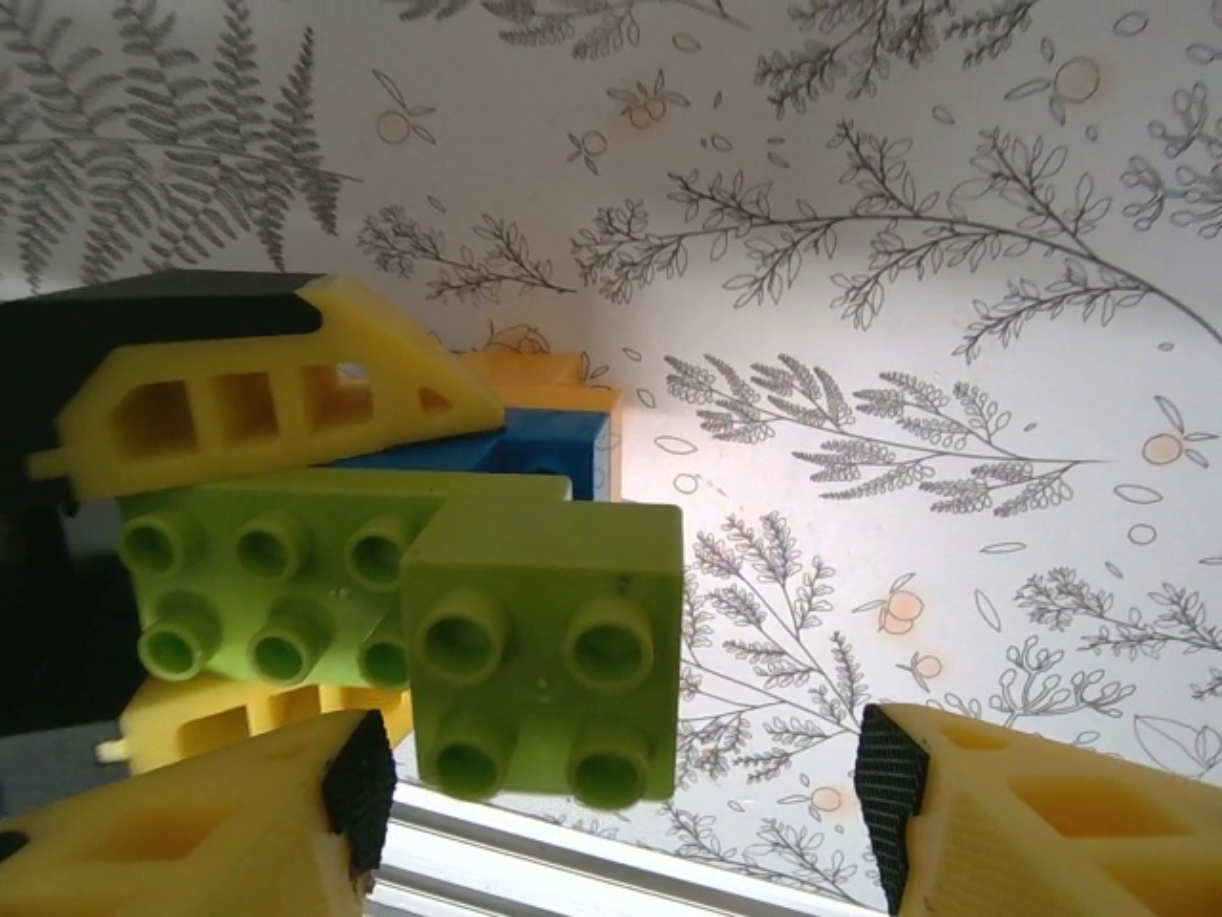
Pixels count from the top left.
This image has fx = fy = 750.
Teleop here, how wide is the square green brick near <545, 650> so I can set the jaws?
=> About 0.029 meters, judging by the image.
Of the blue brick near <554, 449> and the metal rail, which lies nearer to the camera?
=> The blue brick is closer.
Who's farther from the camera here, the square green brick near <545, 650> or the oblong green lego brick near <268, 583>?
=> The oblong green lego brick, it's more distant.
